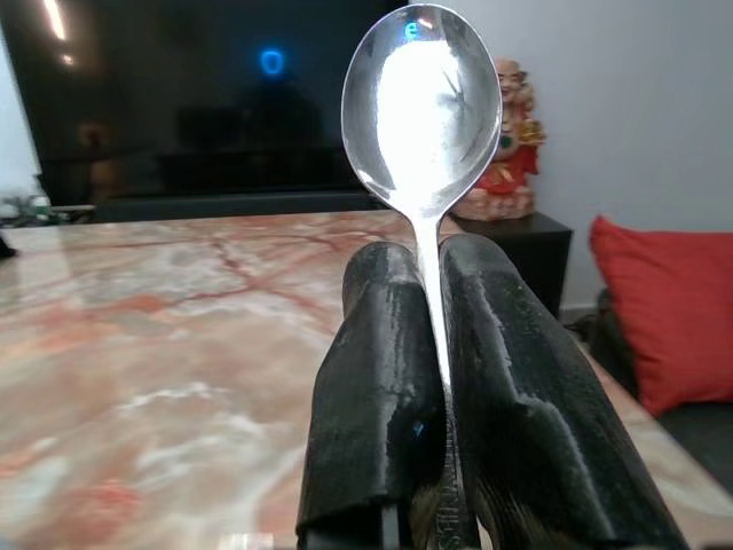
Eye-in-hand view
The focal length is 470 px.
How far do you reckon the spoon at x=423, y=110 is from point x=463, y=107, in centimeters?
1.0 cm

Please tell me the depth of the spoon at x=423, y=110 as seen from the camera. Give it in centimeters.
12.0 cm

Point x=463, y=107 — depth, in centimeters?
11.8 cm

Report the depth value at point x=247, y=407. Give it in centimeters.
32.9 cm

